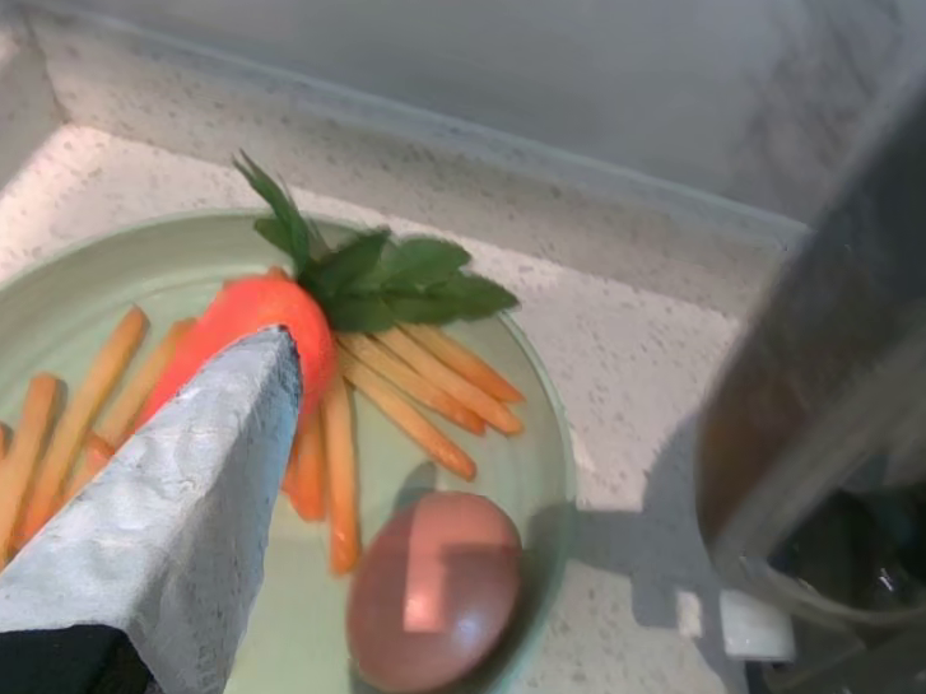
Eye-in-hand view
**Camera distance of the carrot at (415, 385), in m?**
About 0.289 m

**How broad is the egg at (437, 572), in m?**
About 0.046 m

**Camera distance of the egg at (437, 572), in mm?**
About 225 mm

